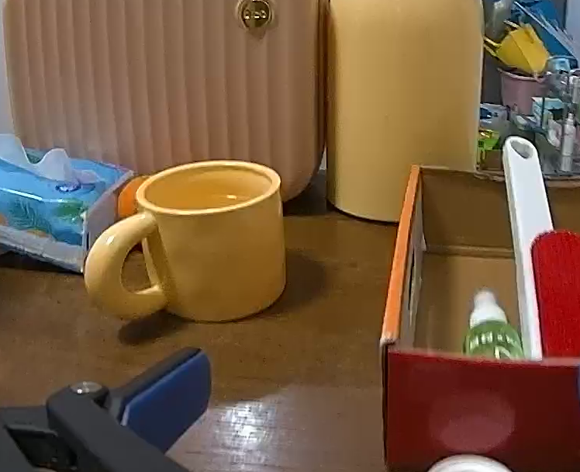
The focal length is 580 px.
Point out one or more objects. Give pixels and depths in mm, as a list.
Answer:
- brown tabletop (36,336): 358 mm
- red box (477,414): 219 mm
- yellow jug (403,64): 446 mm
- tissue pack (27,203): 413 mm
- little green bottle (491,331): 290 mm
- yellow mug (210,239): 345 mm

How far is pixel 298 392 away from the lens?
1.003 ft

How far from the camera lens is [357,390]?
30.3 centimetres

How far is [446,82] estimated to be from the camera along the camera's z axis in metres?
0.456

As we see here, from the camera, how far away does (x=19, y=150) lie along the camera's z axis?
43.9 cm

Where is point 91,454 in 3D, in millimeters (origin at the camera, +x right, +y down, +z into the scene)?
(-31, 32, 80)

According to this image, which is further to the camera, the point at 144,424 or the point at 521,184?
the point at 521,184

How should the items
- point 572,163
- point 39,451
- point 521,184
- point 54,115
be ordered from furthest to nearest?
1. point 572,163
2. point 54,115
3. point 521,184
4. point 39,451

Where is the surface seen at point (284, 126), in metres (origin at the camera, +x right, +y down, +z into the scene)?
(-0.005, -0.091, 0.482)

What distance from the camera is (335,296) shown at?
1.286 ft

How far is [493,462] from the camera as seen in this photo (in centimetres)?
23.0

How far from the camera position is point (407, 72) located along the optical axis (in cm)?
44.9

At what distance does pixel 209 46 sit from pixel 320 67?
96 millimetres

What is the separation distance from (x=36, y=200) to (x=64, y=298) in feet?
0.250

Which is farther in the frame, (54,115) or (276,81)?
(54,115)

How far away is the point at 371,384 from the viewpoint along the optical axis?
307 millimetres

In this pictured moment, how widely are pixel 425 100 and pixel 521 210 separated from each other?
15.2 centimetres

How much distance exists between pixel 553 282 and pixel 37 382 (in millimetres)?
302
